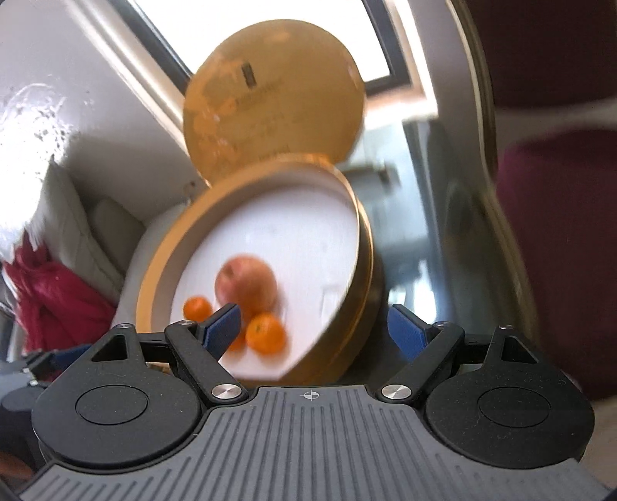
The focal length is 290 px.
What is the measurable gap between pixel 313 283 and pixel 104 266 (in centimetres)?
62.0

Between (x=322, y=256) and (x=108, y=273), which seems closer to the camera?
(x=322, y=256)

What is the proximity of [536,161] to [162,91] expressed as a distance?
2.479ft

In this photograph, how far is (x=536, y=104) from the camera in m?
0.337

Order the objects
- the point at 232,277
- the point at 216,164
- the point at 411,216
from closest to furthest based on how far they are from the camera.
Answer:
1. the point at 232,277
2. the point at 411,216
3. the point at 216,164

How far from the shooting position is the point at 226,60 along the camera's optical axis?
0.434 meters

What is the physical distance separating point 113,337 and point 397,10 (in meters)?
0.635

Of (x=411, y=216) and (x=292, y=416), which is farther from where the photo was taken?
(x=411, y=216)

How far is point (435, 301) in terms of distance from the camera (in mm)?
343

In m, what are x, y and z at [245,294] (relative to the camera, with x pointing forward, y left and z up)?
(0.339, 0.083, -0.053)

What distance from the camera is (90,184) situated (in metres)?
0.670

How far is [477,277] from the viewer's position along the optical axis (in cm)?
34.5

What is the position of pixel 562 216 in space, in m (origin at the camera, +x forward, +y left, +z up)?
(0.284, -0.338, 0.047)

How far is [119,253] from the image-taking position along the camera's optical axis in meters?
0.701

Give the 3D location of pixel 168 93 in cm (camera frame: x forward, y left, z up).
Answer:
(53.8, 34.2, 36.7)

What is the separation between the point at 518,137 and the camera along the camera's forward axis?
0.386 m

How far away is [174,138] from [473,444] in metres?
0.698

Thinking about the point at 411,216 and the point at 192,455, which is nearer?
the point at 192,455

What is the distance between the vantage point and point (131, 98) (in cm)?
47.1

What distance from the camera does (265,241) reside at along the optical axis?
44.8cm

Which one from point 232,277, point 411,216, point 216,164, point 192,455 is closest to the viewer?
point 192,455

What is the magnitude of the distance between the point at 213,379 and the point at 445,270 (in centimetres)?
36.1

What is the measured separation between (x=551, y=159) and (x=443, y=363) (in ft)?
1.494
